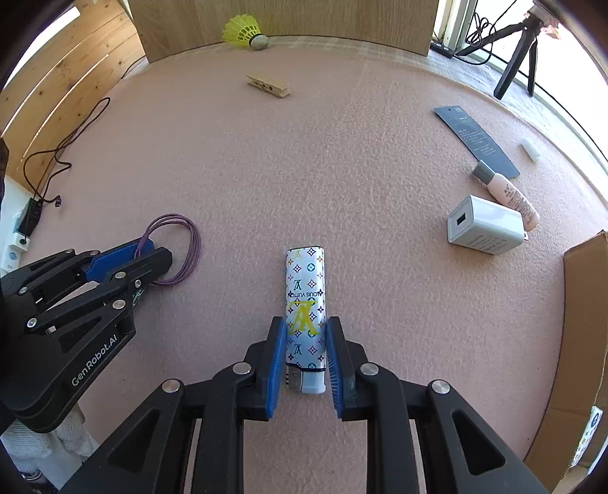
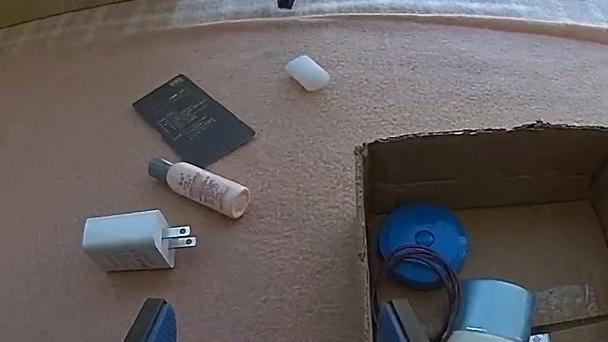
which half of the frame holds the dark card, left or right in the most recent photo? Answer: left
